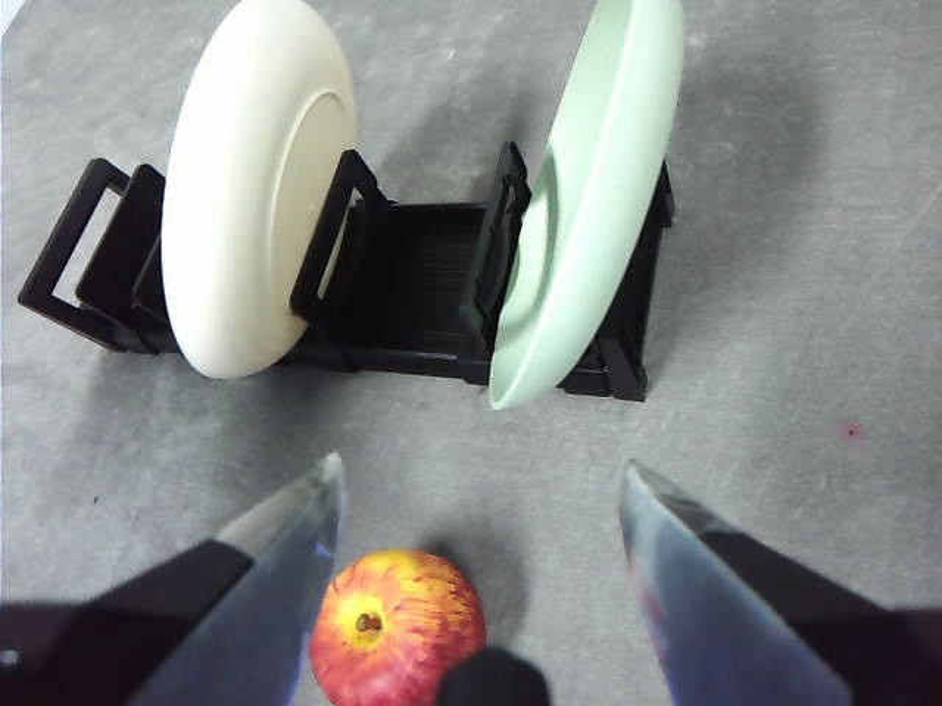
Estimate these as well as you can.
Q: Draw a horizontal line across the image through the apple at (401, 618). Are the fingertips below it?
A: No.
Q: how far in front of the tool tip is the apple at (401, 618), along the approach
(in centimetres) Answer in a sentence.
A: In the gripper's forward direction, the gap from the tips to the apple at (401, 618) measures 9.8 cm.
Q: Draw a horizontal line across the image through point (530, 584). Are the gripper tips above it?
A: Yes.
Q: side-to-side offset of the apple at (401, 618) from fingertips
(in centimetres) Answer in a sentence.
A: Laterally, the apple at (401, 618) lies away from the gripper tips by 3.3 cm to the left.
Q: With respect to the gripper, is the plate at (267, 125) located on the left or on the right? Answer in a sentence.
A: Measured against the claw, the plate at (267, 125) lies left.
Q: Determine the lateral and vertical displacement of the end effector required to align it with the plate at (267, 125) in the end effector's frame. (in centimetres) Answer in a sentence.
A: Aligning the claw with the plate at (267, 125) in the gripper frame takes 9.0 cm to the left and 6.0 cm up.
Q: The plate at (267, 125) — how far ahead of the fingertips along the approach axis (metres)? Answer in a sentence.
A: For the fingertips to be even with the plate at (267, 125), the arm must advance 0.181 m.
